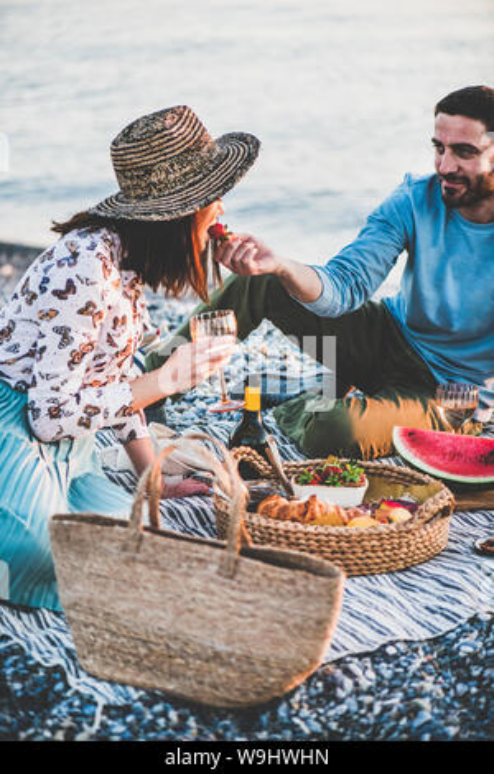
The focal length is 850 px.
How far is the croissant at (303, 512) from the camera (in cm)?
308.2
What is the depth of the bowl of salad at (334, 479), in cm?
333.0
